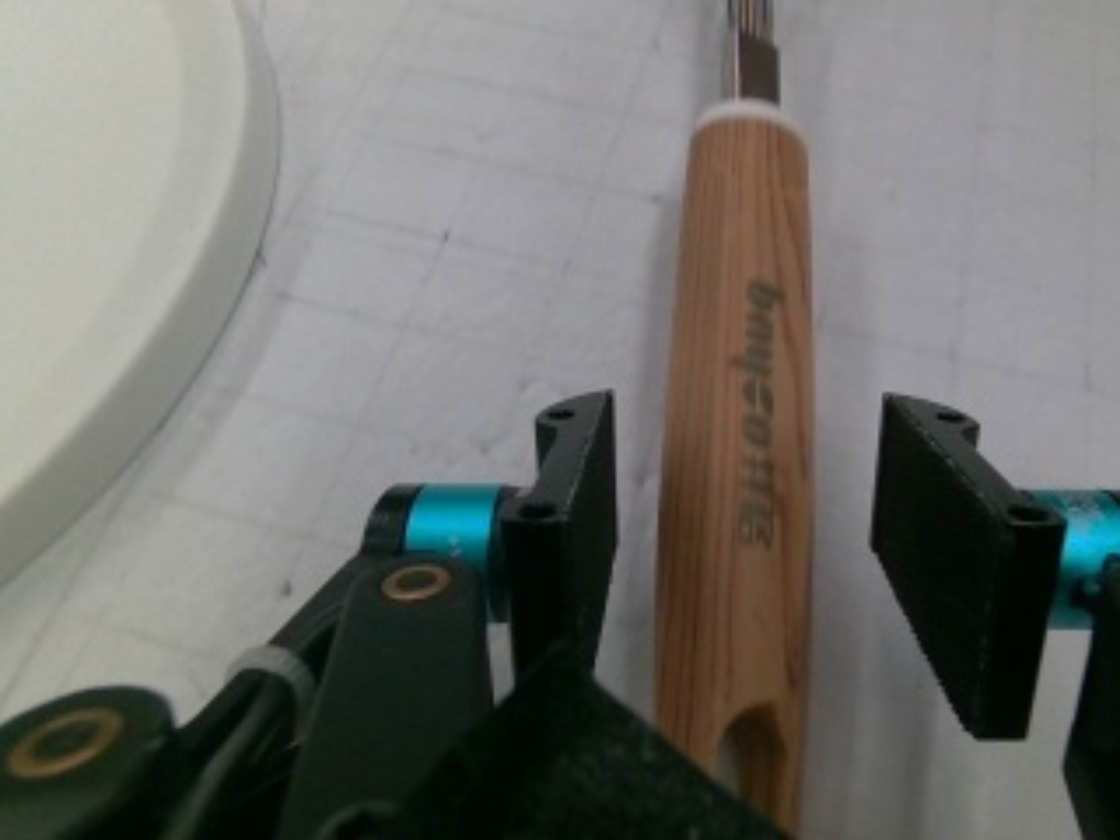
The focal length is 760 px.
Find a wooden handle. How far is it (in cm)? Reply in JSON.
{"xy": [740, 397], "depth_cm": 10.4}
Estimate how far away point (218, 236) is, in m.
0.130
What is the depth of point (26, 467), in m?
0.110
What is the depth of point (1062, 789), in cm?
10.7
